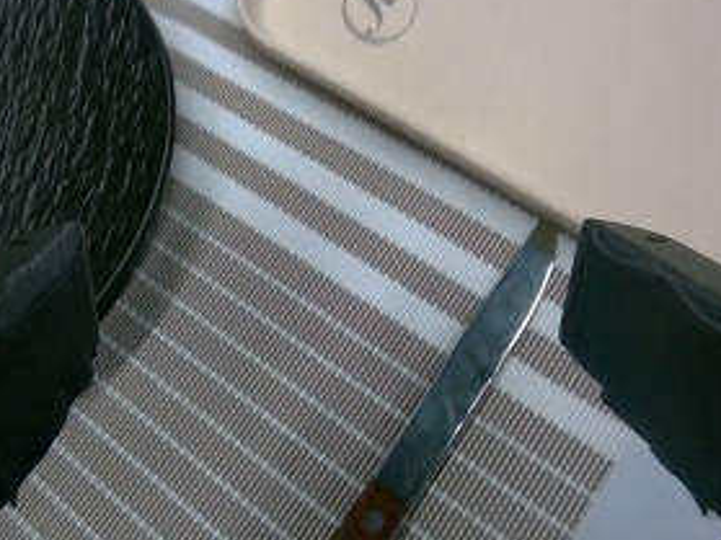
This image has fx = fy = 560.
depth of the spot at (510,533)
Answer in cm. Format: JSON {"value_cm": 16.7}
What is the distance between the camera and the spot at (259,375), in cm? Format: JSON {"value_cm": 18.3}
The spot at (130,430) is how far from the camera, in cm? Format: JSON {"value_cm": 17.7}
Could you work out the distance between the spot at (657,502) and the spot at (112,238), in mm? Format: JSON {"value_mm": 182}
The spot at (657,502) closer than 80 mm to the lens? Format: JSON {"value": false}
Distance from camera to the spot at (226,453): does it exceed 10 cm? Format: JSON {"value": true}
